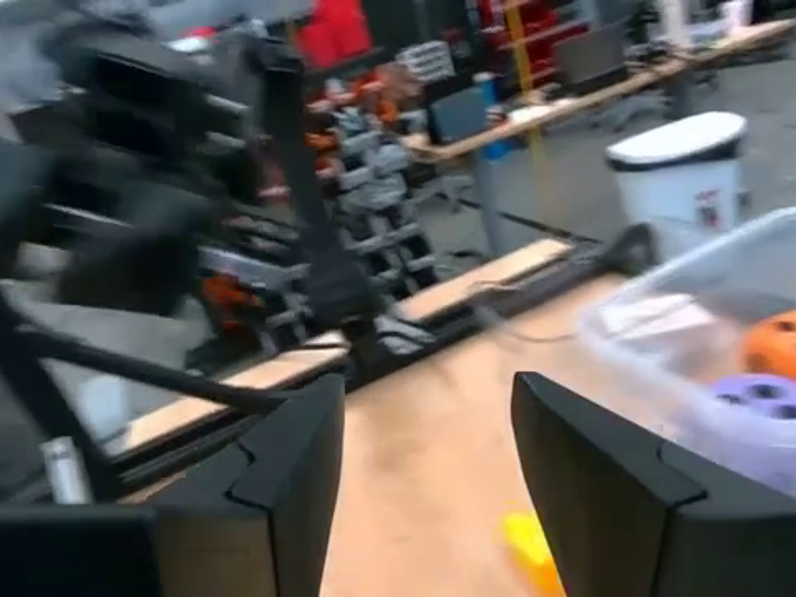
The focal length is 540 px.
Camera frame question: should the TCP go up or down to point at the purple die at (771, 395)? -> Down
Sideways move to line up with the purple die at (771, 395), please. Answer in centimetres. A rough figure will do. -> Right: 27 cm
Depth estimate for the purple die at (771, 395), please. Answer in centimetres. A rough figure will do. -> 37 cm
